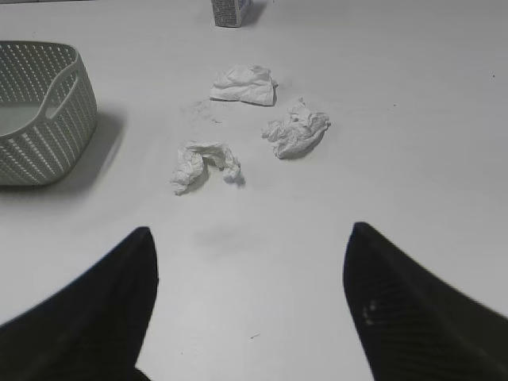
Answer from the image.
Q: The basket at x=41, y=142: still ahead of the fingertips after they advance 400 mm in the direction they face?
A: nope
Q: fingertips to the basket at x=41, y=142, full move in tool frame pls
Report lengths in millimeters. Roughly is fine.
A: left 191 / down 49 / forward 250
